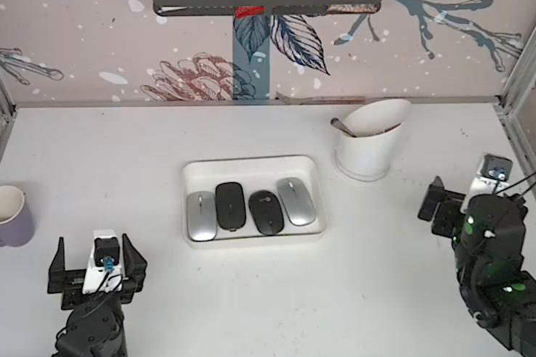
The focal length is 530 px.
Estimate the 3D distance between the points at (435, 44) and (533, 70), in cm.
22.3
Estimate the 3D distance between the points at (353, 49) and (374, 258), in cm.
46.3
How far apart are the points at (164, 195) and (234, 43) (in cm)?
37.1
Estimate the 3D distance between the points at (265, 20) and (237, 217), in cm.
42.8
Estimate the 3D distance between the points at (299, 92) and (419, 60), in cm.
28.2
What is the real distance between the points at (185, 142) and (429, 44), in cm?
58.9
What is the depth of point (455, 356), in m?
0.81
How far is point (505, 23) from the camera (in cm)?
115.7
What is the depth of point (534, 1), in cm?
110.6
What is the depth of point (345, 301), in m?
0.91
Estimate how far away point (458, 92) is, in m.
1.26
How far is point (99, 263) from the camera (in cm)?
68.9
